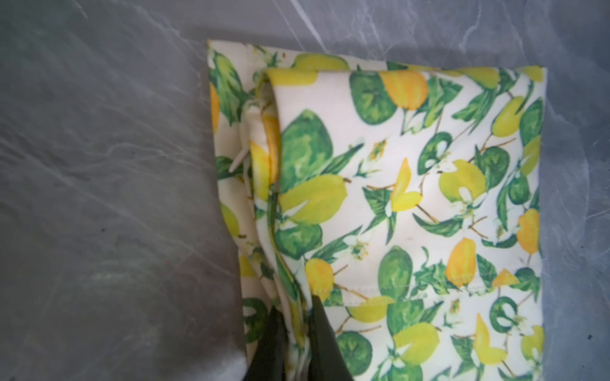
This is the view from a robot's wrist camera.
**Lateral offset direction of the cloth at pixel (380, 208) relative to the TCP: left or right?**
right

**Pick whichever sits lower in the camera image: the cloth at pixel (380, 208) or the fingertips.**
the fingertips

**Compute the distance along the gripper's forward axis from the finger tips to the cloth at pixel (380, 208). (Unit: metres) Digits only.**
0.018

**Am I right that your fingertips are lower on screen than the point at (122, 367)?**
no

